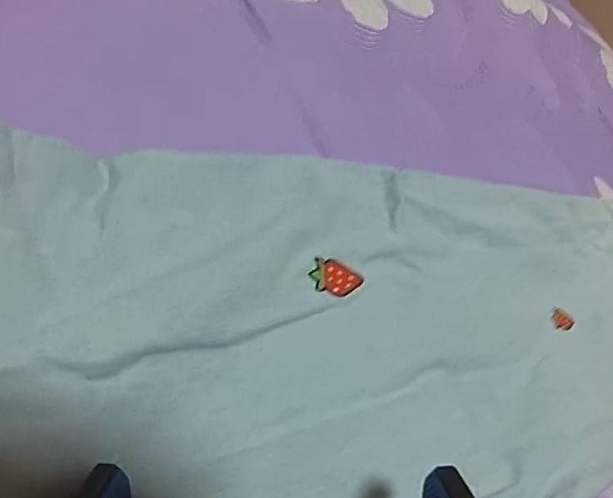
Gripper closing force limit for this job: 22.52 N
Input: The spot at (130, 466) and the spot at (224, 380): which one is nearer to the camera?
Output: spot at (130, 466)
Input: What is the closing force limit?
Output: 22.52 N
Input: Estimate the depth separation of the purple flowered bedspread at (133, 11) relative to the spot at (6, 187). (Unit: cm)
Output: 11.0
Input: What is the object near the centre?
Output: It is a small red strawberry with yellow dots and a green top.
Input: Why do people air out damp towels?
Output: To prevent mildew and bad smells
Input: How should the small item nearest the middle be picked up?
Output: Gently, by its sides, without pinching the cloth
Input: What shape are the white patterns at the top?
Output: Rounded, like flower petals
